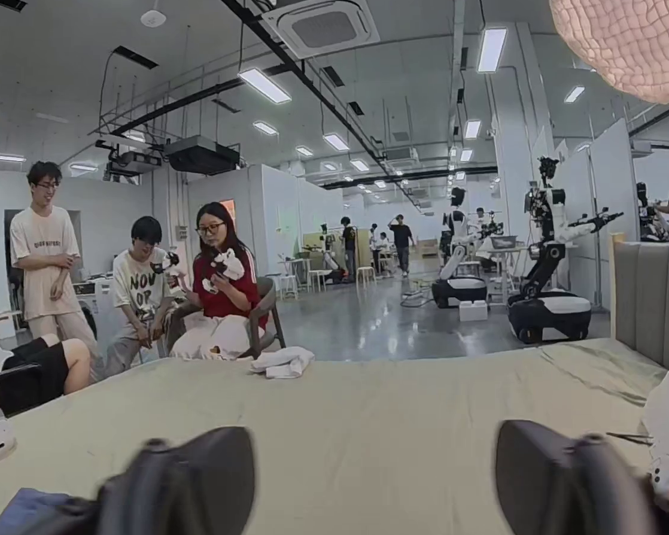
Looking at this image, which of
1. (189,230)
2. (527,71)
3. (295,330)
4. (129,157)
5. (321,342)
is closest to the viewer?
(321,342)

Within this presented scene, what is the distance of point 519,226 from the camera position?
5.280m

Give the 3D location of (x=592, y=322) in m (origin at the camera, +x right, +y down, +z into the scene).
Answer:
(2.358, 0.503, 2.499)

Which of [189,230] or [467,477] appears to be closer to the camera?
[467,477]

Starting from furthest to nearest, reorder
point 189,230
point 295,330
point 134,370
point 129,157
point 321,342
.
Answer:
point 189,230 > point 129,157 > point 295,330 > point 321,342 > point 134,370

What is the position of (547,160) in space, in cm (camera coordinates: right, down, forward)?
(175.7, -92.5, 237.9)

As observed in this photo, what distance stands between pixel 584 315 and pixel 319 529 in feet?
8.757

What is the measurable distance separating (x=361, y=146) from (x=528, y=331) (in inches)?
259.39

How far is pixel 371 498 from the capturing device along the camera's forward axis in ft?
1.568

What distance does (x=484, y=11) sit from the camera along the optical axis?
4.679m

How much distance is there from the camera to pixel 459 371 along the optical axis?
970 mm

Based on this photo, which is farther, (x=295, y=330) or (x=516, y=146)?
(x=516, y=146)

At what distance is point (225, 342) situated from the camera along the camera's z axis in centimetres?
157.1

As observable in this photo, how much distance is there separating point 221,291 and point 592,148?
11.594 feet

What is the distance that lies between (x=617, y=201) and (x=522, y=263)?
2078 millimetres

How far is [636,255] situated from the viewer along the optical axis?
0.766 metres

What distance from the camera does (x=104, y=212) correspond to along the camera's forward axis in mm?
6702

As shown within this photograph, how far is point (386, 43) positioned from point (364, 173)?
3.106 m

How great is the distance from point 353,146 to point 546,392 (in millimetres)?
7977

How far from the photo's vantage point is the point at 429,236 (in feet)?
23.875

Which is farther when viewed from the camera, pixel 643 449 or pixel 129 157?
pixel 129 157

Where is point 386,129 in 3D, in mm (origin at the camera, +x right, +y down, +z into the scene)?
(1233, -3441, 7963)

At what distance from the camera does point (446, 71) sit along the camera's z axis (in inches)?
256.65
